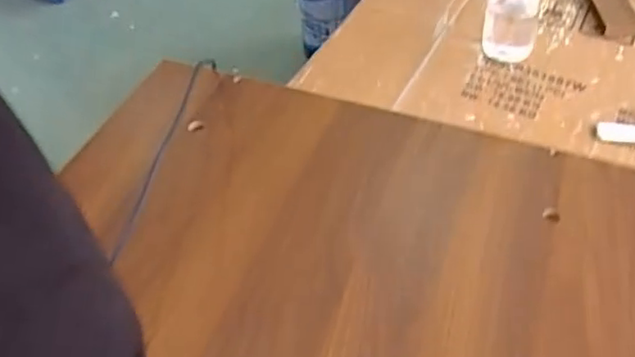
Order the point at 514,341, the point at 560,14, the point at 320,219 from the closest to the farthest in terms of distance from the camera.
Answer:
the point at 514,341 < the point at 320,219 < the point at 560,14

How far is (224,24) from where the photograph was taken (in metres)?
2.227

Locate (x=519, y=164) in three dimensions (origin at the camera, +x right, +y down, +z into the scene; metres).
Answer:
(0.181, -0.013, 0.547)

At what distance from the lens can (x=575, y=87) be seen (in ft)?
2.082

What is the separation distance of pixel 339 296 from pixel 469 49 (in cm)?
36.2

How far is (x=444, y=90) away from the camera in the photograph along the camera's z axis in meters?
0.647

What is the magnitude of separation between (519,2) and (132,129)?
0.420 m

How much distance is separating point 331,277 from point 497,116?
0.852ft

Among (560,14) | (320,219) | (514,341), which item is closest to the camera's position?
(514,341)

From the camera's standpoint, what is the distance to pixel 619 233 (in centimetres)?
50.2

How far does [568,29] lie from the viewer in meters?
0.694

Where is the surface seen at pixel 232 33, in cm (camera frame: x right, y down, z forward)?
(-29.6, -51.0, 220.8)

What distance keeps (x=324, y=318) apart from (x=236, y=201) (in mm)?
136

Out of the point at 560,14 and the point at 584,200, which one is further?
the point at 560,14

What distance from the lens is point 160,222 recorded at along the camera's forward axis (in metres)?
0.519

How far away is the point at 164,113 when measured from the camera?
2.050 ft

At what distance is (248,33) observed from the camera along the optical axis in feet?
7.245

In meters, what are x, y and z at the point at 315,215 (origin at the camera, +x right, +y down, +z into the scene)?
(-0.001, 0.031, 0.521)

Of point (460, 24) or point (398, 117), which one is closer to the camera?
point (398, 117)

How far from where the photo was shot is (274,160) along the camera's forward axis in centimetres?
56.3

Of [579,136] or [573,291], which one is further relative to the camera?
[579,136]

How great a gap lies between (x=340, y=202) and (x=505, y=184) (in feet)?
0.470

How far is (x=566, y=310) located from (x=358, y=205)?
180 mm
